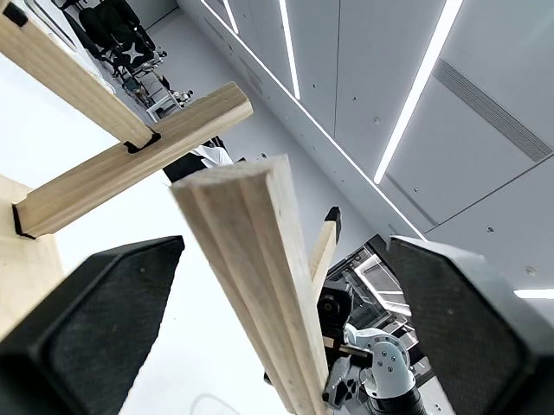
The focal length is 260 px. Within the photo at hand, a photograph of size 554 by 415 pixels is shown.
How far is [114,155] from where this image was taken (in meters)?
0.225

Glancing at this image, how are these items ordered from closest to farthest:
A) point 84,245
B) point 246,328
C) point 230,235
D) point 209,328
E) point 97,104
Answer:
point 230,235
point 246,328
point 97,104
point 84,245
point 209,328

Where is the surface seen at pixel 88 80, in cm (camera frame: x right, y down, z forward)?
(-12.8, -9.6, 17.2)

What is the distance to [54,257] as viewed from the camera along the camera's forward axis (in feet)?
0.699

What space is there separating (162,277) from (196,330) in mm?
334

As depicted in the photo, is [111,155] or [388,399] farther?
[388,399]

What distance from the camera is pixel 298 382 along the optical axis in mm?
142

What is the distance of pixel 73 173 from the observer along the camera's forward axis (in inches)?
8.56

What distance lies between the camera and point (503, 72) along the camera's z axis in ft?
5.926

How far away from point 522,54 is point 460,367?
8.080ft

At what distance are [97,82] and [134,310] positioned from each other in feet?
0.601

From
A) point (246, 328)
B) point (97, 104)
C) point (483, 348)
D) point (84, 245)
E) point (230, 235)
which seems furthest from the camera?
point (84, 245)

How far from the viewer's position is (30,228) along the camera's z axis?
200mm

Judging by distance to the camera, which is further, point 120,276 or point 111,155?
point 111,155

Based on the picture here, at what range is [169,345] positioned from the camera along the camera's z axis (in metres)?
0.306

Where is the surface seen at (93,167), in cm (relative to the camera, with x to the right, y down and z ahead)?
(-15.9, -5.0, 22.0)

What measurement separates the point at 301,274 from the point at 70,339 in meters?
0.073

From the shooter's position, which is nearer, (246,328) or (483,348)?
(483,348)

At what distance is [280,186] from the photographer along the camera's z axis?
3.21 inches

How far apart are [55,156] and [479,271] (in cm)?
47.5

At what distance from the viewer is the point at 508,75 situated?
5.900 feet

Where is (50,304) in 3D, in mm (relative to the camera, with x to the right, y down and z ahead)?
(-44, 15, 50)

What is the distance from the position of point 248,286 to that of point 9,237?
8.22 inches
